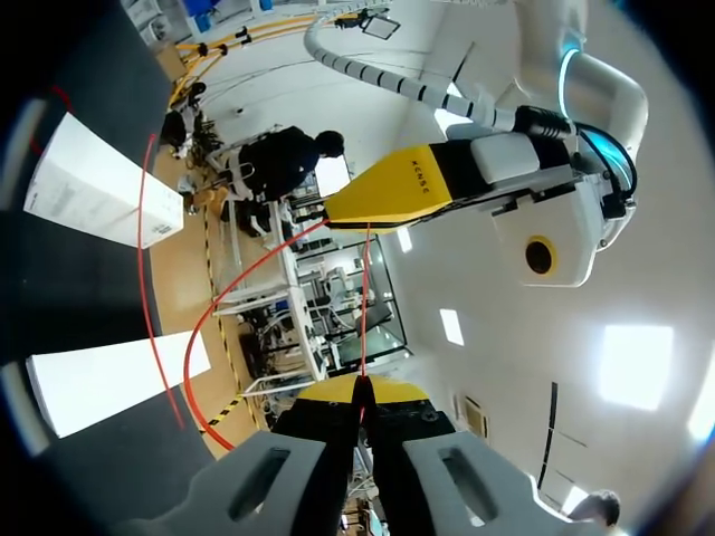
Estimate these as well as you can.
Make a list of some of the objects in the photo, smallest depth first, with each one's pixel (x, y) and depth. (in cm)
1. white desk: [288, 288], 173.6 cm
2. computer monitor: [331, 173], 223.5 cm

